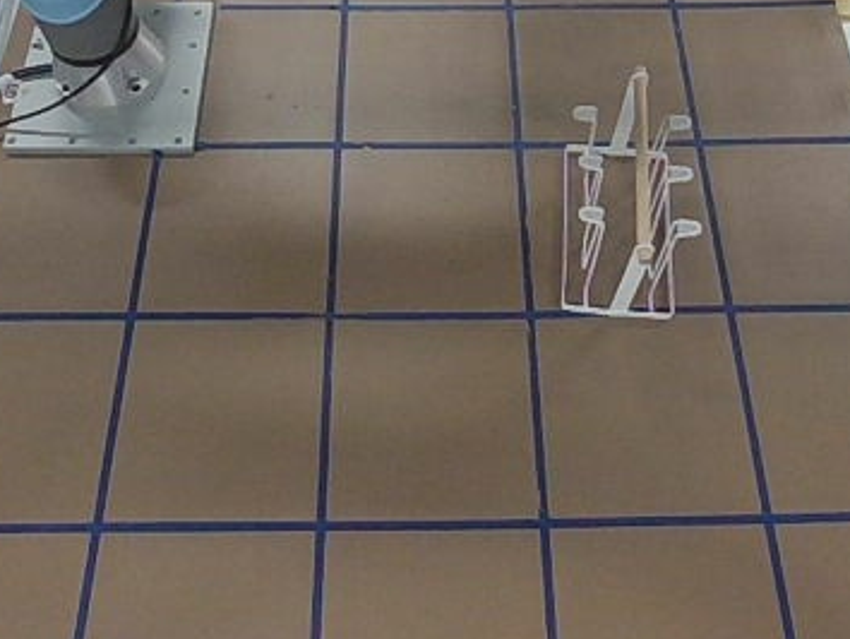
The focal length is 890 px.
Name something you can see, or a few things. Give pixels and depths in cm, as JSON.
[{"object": "white wire cup rack", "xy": [613, 234], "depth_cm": 111.0}]
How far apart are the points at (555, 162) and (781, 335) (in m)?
0.346
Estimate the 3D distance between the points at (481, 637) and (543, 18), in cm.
81.2
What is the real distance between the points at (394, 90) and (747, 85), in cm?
48.8
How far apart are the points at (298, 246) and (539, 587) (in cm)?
47.9
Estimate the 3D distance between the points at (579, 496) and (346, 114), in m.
0.571
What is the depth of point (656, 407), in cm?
100.6
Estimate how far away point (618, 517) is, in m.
0.950
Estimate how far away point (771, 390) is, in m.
1.013
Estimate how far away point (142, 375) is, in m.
1.027
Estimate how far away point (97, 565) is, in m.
0.927
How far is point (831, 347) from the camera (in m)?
1.034
